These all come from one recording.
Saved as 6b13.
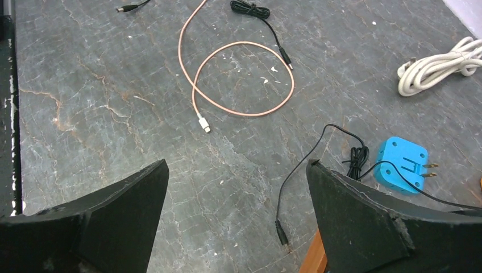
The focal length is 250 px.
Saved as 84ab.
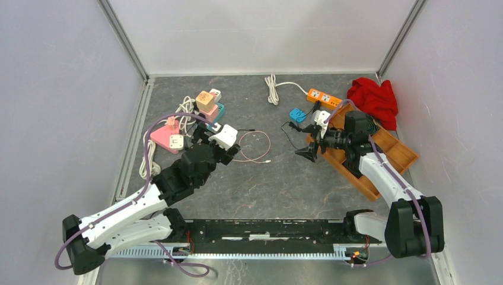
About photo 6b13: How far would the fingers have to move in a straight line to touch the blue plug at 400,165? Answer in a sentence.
I estimate 24.9 cm.
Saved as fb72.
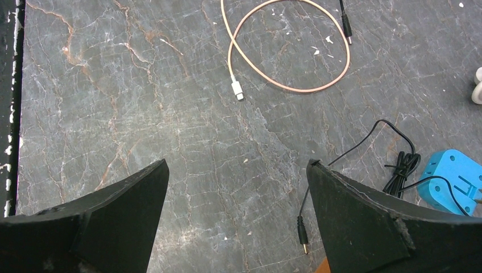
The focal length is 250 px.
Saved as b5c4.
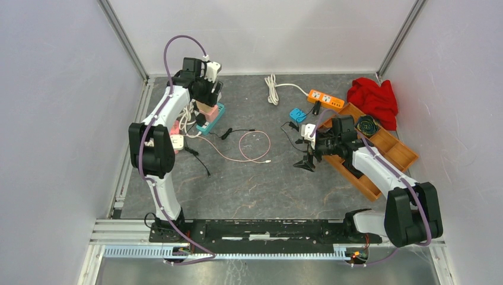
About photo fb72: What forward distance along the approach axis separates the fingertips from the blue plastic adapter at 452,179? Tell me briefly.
Approximately 4.7 cm.
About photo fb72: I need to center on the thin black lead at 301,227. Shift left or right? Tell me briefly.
Easy: right.
